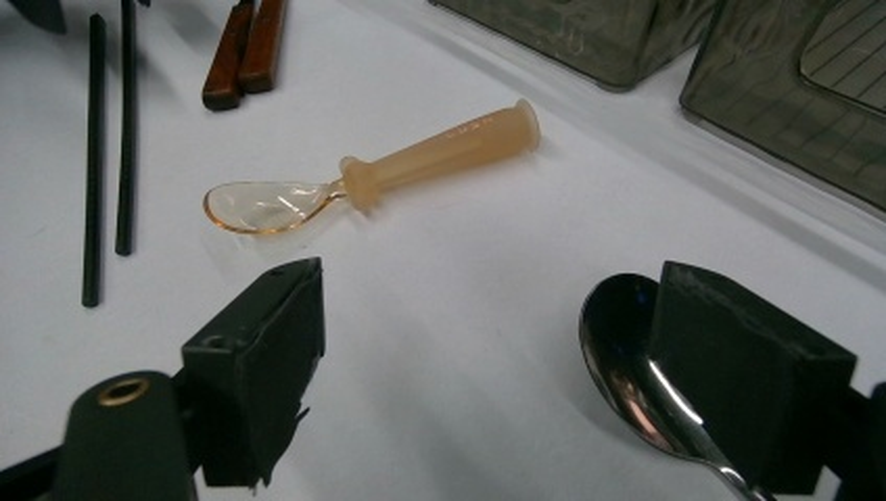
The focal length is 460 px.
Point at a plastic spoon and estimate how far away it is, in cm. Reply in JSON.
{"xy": [249, 207], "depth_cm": 18.3}
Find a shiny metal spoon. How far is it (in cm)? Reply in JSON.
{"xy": [644, 399], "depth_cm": 11.0}
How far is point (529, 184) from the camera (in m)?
0.178
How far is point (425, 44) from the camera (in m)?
0.248
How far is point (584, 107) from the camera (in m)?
0.204
